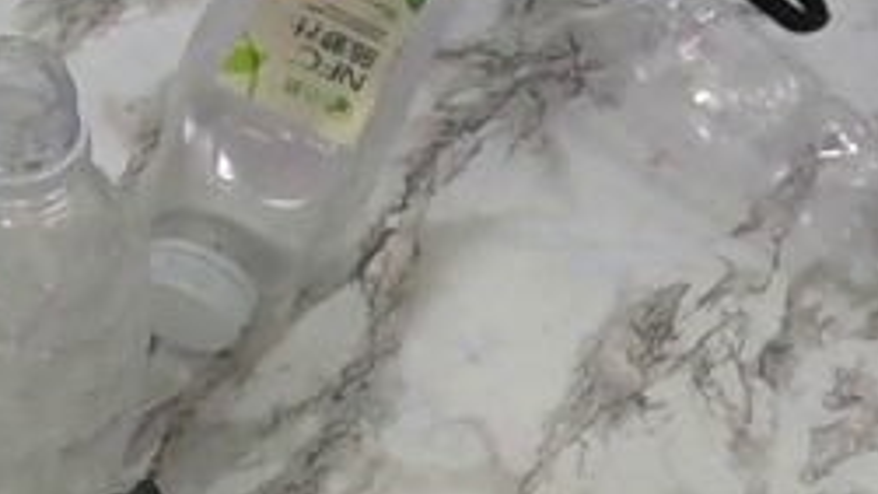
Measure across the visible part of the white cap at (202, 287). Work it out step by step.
Real size ≈ 3.9 cm
Opposite edges: (202, 243), (202, 352)
Apparent size = 352 - 243 = 109 px
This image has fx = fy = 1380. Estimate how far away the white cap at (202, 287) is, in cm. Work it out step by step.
Depth = focal length * real size / apparent size = 1380 * 3.9 / 109 = 49.4 cm
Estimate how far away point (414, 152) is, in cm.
58.0
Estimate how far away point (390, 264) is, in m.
0.55
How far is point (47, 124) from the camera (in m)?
0.29
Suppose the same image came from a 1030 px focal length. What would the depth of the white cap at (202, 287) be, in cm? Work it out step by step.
Depth = focal length * real size / apparent size = 1030 * 3.9 / 109 = 36.9 cm
